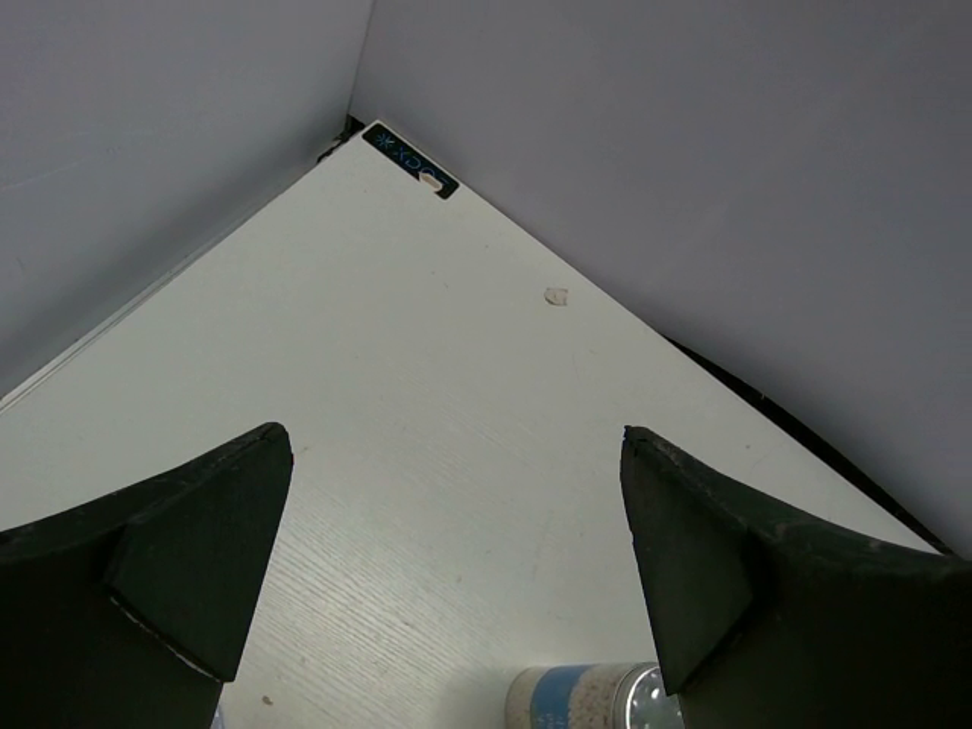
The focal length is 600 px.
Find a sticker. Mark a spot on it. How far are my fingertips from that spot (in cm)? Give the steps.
Where the fingertips would meet: at (453, 437), depth ≈ 14.9 cm
Sticker: at (380, 137), depth ≈ 62.9 cm
Forward = object depth − fingertip depth = 62.9 − 14.9 = 48.0 cm
Right of the fingertips ≈ -9.4 cm
Down from the fingertips ≈ -26.3 cm
Distance = √(forward² + right² + down²) = √(48.0² + (-9.4)² + (-26.3)²) = 55.5 cm
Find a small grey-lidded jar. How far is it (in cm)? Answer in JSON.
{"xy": [602, 694], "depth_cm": 32.8}
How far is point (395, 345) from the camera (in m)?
0.523
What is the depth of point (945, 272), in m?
0.503
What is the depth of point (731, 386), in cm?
68.6
